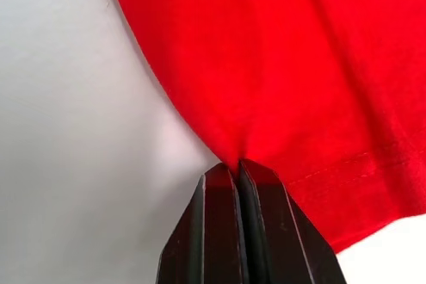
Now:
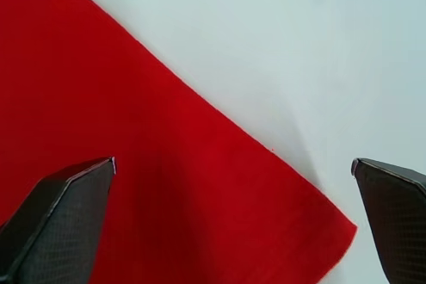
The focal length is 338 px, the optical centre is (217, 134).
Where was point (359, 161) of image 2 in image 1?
on the gripper
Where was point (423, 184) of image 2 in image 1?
on the gripper
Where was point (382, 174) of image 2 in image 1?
on the gripper
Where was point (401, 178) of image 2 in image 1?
on the gripper
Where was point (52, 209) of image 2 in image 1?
on the gripper
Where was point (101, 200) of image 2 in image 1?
on the gripper
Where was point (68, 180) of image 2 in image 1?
on the gripper
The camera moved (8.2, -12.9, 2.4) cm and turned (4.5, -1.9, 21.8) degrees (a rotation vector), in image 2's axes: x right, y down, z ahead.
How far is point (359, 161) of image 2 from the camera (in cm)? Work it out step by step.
In image 1: it moves with the camera, so can't triangulate
Estimated depth ≈ 9.7 cm
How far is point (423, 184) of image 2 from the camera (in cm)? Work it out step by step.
In image 1: it moves with the camera, so can't triangulate
Estimated depth ≈ 6.9 cm
